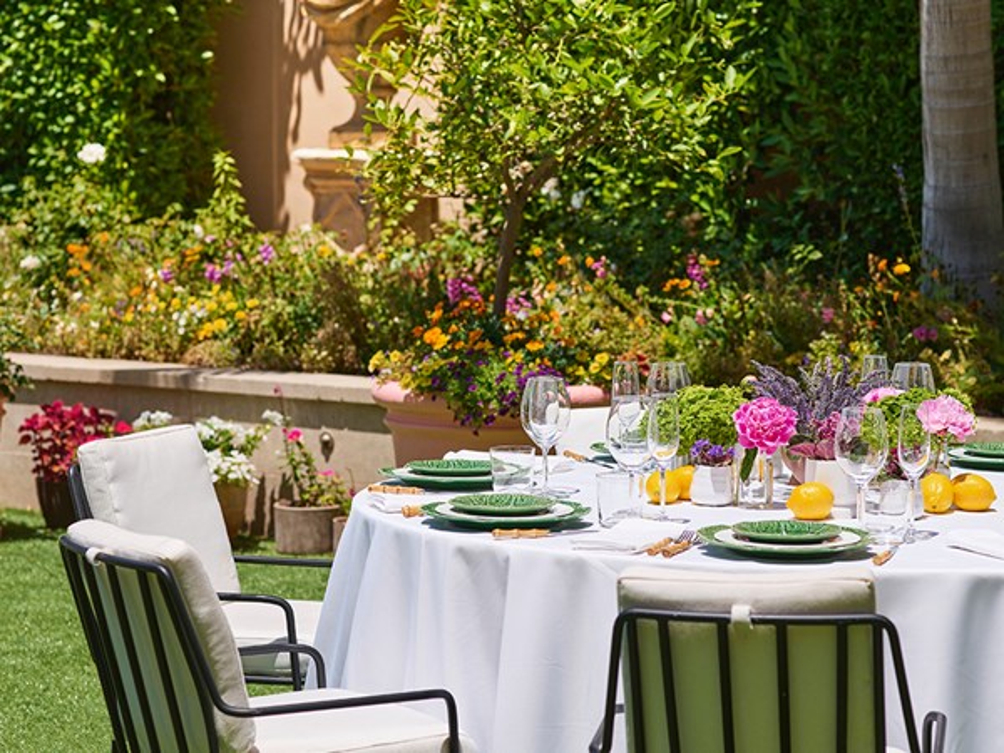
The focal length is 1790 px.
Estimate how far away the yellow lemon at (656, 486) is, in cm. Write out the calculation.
Edges: (645, 488), (680, 488)
True size ≈ 8.7 cm
Size in the image = 680 - 645 = 35 px
Depth = focal length × true size / size in the image = 1790 × 8.7 / 35 = 444.9 cm
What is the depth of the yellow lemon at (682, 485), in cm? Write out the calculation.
Edges: (680, 465), (680, 500)
True size ≈ 8.8 cm
Size in the image = 500 - 465 = 35 px
Depth = focal length × true size / size in the image = 1790 × 8.8 / 35 = 450.1 cm
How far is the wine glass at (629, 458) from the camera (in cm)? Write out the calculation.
Edges: (633, 394), (635, 515)
True size ≈ 28.0 cm
Size in the image = √((635 - 633)² + (515 - 394)²) = 121 px
Depth = focal length × true size / size in the image = 1790 × 28.0 / 121 = 414.2 cm
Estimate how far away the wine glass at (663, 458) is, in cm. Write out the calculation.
Edges: (663, 393), (663, 518)
True size ≈ 28.7 cm
Size in the image = 518 - 393 = 125 px
Depth = focal length × true size / size in the image = 1790 × 28.7 / 125 = 411.0 cm
